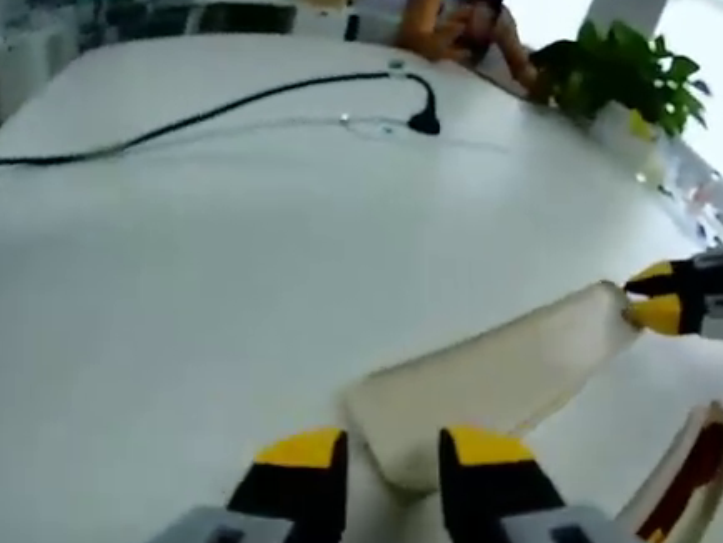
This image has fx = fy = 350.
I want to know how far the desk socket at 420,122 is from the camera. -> 348 millimeters
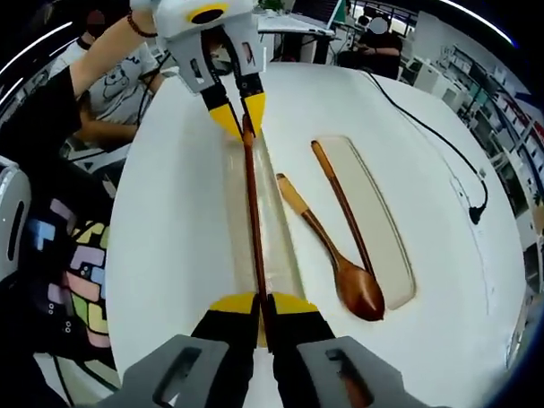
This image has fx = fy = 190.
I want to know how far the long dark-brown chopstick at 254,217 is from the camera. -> 167 millimeters
